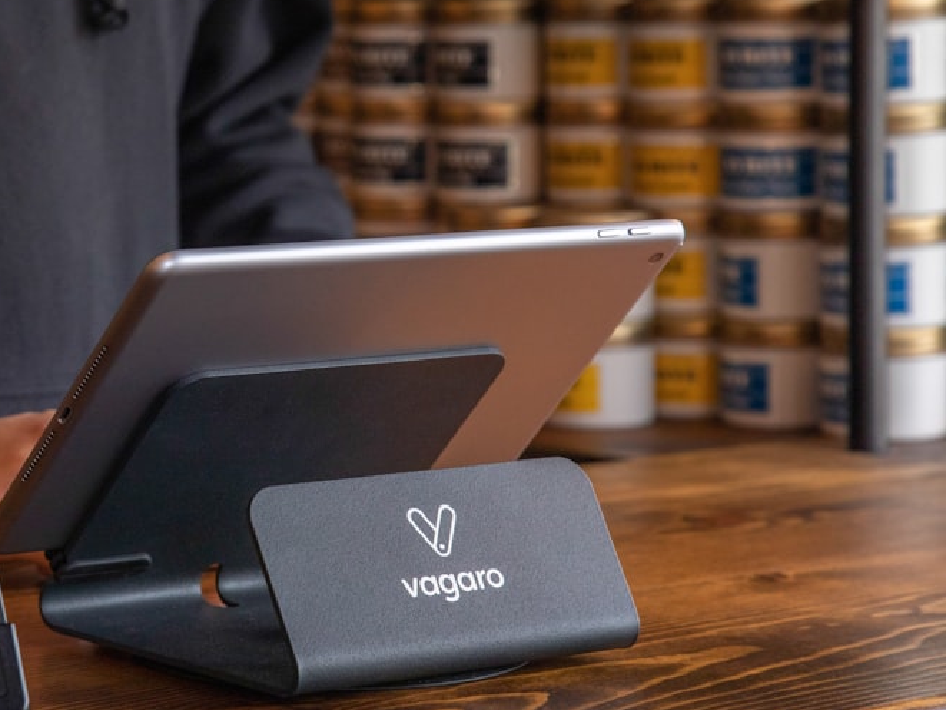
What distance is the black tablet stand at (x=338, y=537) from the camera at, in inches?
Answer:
It's 44.6 inches away.
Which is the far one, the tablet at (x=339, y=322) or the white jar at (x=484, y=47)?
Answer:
The white jar.
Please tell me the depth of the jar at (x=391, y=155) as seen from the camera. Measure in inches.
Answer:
I'd say 76.5 inches.
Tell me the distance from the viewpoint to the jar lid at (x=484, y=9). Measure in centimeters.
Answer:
186.8 centimeters.
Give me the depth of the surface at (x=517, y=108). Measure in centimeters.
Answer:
Somewhere near 188.8 centimeters.
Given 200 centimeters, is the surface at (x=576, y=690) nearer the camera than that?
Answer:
Yep
